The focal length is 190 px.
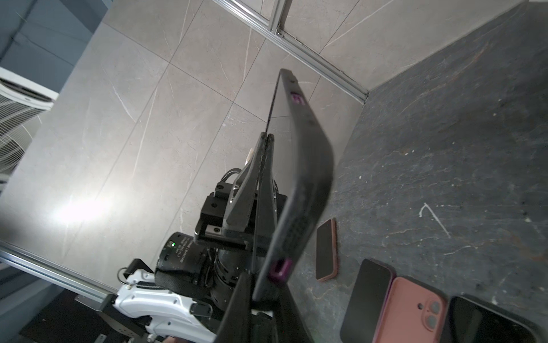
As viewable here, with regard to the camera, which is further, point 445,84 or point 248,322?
point 445,84

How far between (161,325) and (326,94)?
82.4 cm

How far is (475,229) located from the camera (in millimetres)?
254

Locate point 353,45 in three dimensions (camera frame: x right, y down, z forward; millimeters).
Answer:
(295, -380, 617)

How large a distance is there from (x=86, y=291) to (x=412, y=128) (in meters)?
1.032

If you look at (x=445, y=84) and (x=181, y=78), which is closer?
(x=445, y=84)

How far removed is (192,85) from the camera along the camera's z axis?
687 mm

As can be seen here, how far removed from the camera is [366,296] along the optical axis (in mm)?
346

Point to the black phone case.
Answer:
(308, 178)

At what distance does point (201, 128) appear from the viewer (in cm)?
69.1

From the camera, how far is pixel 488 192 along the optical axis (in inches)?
10.24

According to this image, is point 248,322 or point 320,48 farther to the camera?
point 320,48

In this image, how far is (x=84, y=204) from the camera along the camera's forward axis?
0.631 m

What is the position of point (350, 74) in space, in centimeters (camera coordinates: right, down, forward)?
(33.9, -34.7, 73.1)

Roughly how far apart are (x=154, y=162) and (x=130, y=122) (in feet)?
0.491

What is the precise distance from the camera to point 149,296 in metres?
0.306

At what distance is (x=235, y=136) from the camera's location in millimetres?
710

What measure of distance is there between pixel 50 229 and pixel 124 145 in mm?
334
